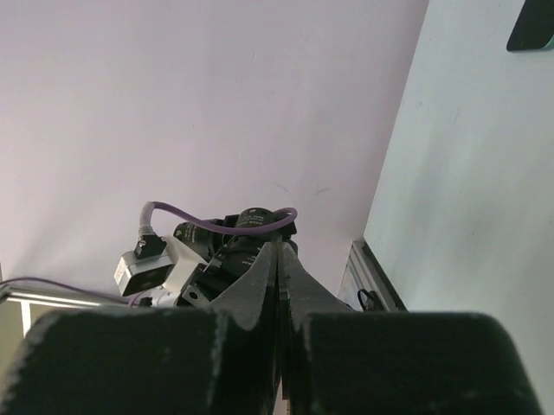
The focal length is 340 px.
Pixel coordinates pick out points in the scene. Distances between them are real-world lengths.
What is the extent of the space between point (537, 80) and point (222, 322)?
0.454m

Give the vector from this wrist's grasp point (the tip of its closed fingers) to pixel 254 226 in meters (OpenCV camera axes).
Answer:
(-0.028, 0.002, 0.215)

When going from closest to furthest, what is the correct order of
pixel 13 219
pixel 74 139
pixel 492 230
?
pixel 492 230 → pixel 74 139 → pixel 13 219

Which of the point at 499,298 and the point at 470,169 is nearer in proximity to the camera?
the point at 499,298

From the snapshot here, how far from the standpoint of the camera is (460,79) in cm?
51.1

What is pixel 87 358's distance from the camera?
0.032 m

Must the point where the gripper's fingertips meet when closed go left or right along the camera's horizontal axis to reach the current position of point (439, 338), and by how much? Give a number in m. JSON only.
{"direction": "right", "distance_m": 0.017}

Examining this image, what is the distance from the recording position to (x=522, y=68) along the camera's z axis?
38.5cm

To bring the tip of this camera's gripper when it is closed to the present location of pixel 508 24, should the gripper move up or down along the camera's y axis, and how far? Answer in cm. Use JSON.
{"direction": "up", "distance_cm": 25.0}

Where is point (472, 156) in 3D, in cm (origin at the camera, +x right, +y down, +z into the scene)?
(25.7, -7.2, 45.2)

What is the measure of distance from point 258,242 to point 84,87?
66.1cm

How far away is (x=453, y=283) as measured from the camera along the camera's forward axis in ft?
1.472

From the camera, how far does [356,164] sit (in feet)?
2.710

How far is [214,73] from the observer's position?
0.750 meters

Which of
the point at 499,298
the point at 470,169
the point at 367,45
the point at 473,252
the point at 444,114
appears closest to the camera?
the point at 499,298

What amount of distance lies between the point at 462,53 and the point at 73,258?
99.5 cm

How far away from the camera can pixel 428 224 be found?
1.764 ft

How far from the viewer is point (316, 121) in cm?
79.1

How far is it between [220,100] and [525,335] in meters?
0.690

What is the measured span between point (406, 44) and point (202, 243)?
0.648 metres

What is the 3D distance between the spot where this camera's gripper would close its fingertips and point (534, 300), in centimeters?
30.5

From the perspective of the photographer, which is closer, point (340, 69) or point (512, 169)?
point (512, 169)

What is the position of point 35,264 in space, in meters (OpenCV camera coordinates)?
(-0.662, 0.150, 0.905)

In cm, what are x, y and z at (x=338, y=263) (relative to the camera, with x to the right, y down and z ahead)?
(15.5, 14.6, 92.1)

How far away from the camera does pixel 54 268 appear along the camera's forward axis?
90.9 centimetres

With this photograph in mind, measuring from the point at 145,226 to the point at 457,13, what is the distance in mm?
586

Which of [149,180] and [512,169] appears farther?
[149,180]
